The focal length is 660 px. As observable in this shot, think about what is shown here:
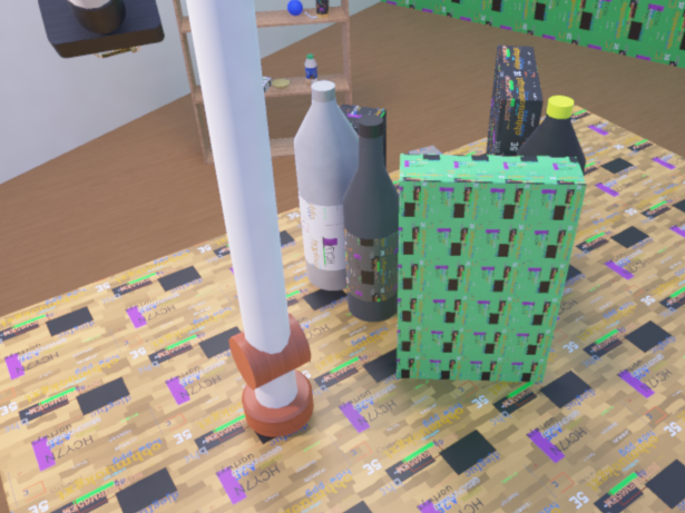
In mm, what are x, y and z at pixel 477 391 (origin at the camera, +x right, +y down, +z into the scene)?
(173, 173, 838)

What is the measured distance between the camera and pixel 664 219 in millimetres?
1104

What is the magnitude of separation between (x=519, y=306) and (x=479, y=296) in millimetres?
50

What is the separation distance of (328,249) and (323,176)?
124mm

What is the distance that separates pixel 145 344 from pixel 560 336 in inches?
22.74

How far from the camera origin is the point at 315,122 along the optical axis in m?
0.849

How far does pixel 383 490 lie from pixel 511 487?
0.144 metres

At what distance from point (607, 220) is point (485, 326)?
45.3cm

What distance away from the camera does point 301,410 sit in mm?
789

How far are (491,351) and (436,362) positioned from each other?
0.237 feet

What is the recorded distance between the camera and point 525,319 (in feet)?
2.544

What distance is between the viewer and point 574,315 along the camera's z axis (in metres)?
0.935

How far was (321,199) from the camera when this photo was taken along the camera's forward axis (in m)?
0.898

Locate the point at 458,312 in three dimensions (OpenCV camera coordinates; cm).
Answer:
(13.8, 6.6, 77.7)

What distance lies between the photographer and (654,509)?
2.297 ft

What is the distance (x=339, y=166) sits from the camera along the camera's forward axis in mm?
867

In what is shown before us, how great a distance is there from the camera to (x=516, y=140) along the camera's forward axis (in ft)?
2.909

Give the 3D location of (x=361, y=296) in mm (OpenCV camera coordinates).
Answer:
(27, 56, 918)
